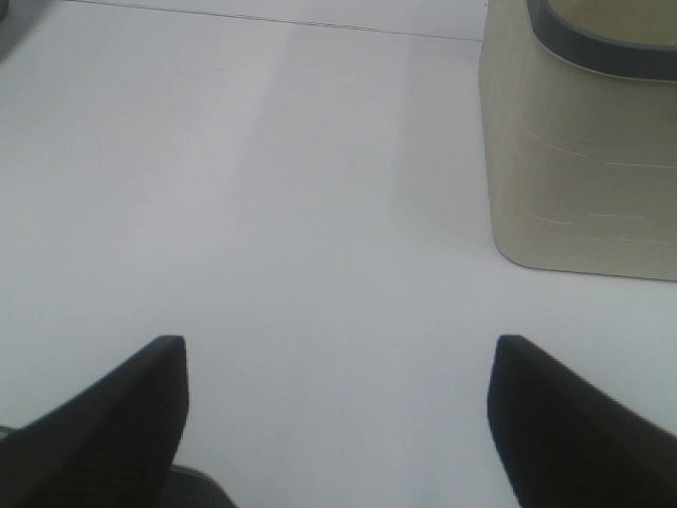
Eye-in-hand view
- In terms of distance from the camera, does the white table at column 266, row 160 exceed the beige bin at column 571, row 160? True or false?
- True.
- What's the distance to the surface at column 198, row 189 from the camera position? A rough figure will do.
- 51cm.
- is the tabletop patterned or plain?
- It's plain white with no pattern, just some soft shadows.
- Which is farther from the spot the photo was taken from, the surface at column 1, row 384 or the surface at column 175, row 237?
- The surface at column 175, row 237.
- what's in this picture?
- A beige container with a dark rim sits at the right of a mostly bare white surface, with the dark gripper fingers showing at the bottom.
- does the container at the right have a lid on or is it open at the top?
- It's open at the top.
